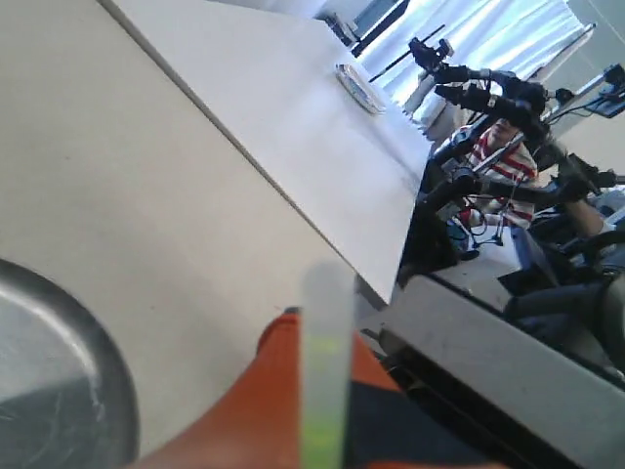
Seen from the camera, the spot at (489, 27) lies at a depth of 3212 mm.
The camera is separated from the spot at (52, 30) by 673 mm.
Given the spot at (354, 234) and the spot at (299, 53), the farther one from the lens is the spot at (299, 53).
